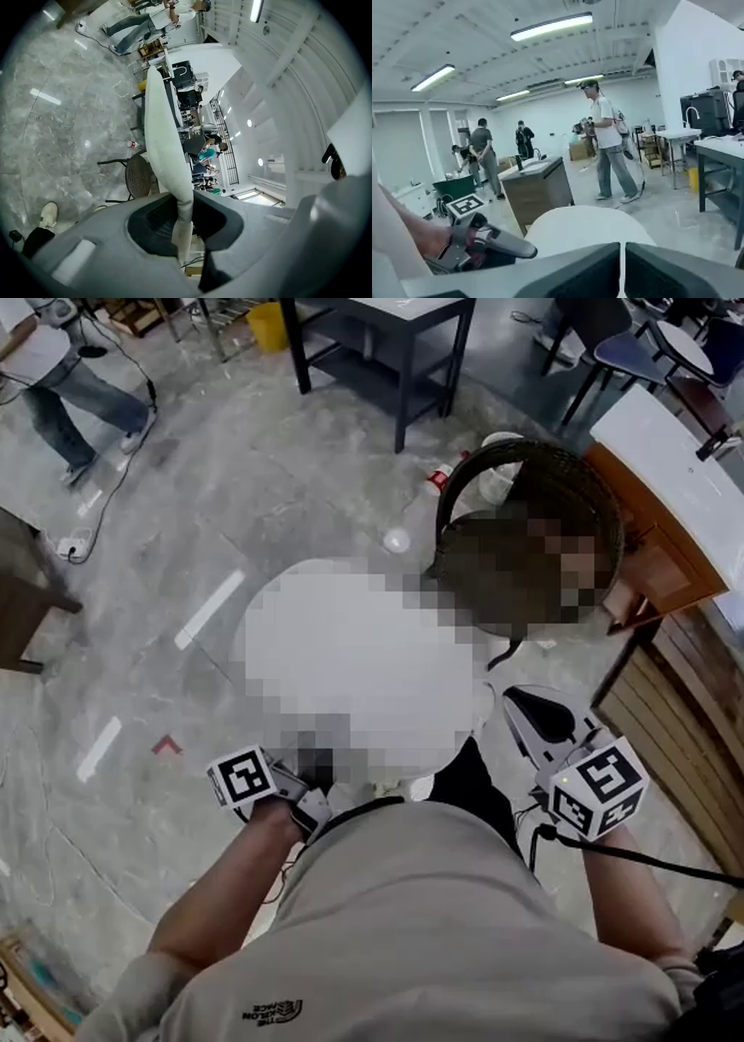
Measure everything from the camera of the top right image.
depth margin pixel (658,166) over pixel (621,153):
3.0 ft
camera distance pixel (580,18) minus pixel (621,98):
-8.5 ft
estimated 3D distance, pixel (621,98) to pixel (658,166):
8.3 ft
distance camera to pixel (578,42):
11.1 ft
